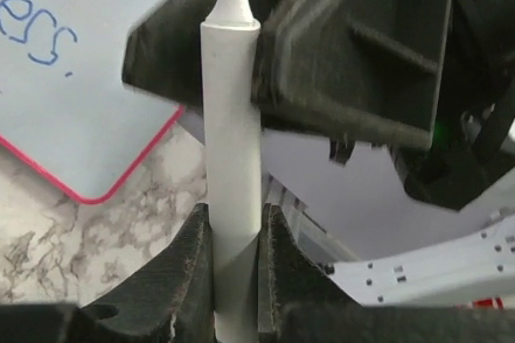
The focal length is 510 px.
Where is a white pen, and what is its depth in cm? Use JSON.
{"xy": [230, 28], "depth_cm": 10.0}
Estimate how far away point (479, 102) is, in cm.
26.9
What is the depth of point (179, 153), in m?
0.692
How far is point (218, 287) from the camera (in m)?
0.118
